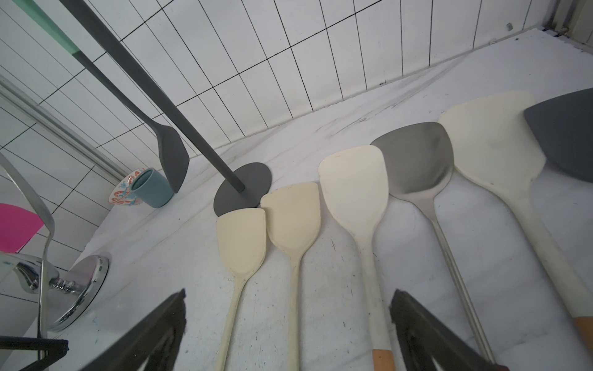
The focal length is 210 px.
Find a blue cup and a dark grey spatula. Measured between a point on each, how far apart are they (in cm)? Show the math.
Blue cup: pixel (151, 188), depth ≈ 50.4 cm
Dark grey spatula: pixel (176, 150), depth ≈ 35.4 cm
Offset across the image ≈ 15.5 cm
Depth offset = 50.4 − 35.4 = 15.0 cm
Straight-line distance = √(offset across the image² + depth offset²) = √(15.5² + 15.0²) = 21.6 cm
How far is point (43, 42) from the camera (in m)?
0.475
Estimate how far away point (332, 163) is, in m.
0.311
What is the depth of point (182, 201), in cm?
51.7
